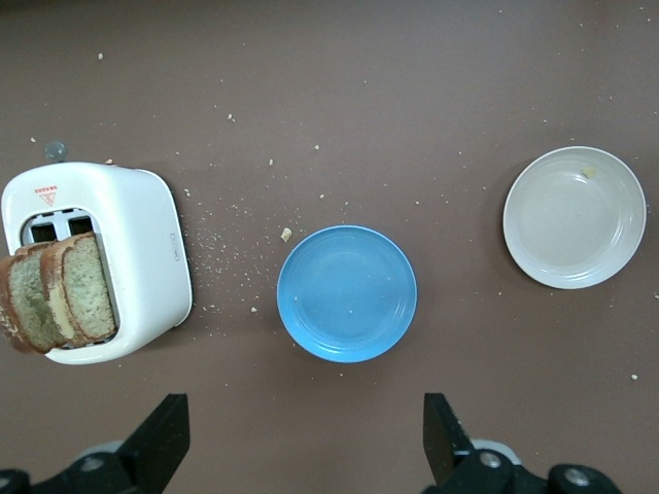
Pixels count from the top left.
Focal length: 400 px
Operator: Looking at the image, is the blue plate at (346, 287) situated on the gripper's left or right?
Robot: right
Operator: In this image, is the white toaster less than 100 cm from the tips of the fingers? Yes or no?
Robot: Yes.
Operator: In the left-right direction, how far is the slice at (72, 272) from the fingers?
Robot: Should be 24.8 cm to the left.
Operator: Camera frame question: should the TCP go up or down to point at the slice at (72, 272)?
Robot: In the picture, up.
